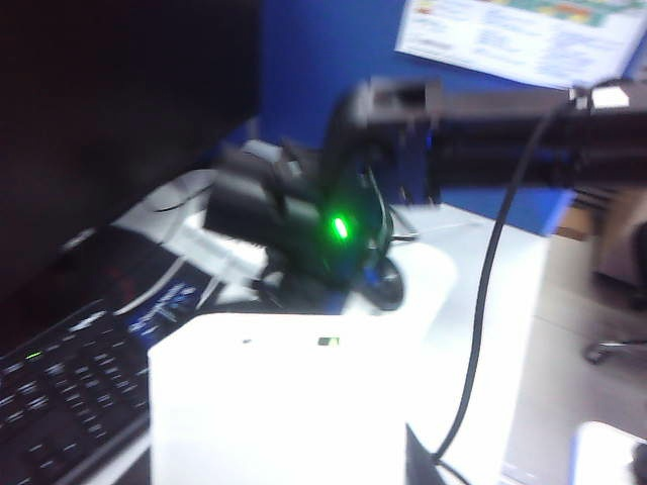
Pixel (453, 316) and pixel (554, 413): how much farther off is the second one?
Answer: 0.822 m.
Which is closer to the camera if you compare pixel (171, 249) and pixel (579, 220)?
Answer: Pixel (171, 249).
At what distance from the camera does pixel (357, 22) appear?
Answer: 0.686 m.
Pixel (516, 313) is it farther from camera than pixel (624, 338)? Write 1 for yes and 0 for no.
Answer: 0
